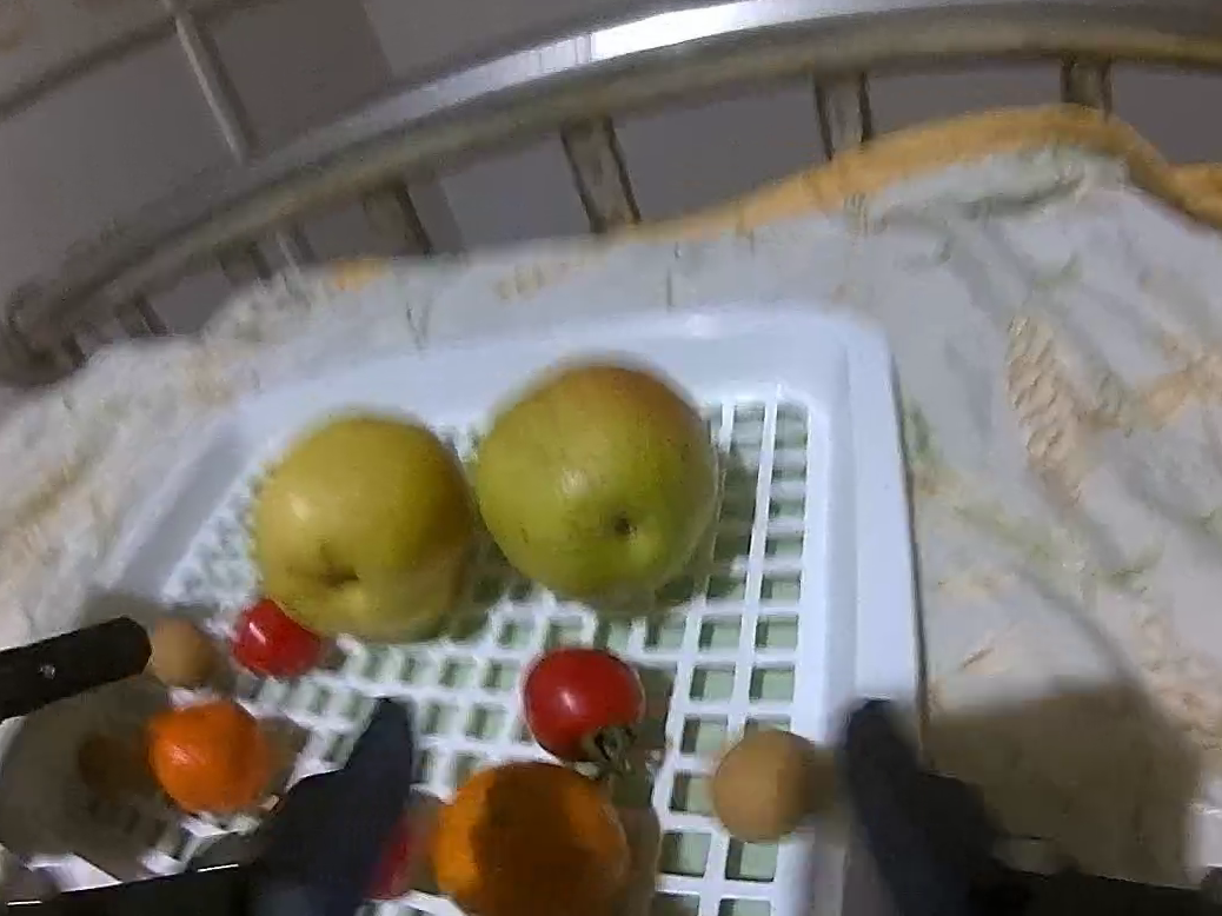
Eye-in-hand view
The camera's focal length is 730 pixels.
- If an ultrasonic sensor beside the lens pinged both, which echo would return first: the red tomato located at (584, 699) or the metal bed rail located at (744, 27)?
= the red tomato
- Placing a thin print of this photo face up on a lightbox and looking down, which side would the smaller orange located at (208, 755) appear on: right or left?
= left
- If you slide a card upward over the picture from the bottom, which of the metal bed rail located at (744, 27) or the smaller orange located at (208, 755) disappears sooner?
= the smaller orange
- If depth keying removed only the more distant of the smaller orange located at (208, 755) and the metal bed rail located at (744, 27), would the metal bed rail located at (744, 27) disappear from the picture?
= yes
- If air were blown at the smaller orange located at (208, 755) from the photo's middle outward, which way would the smaller orange located at (208, 755) be pushed, right or left?
= left
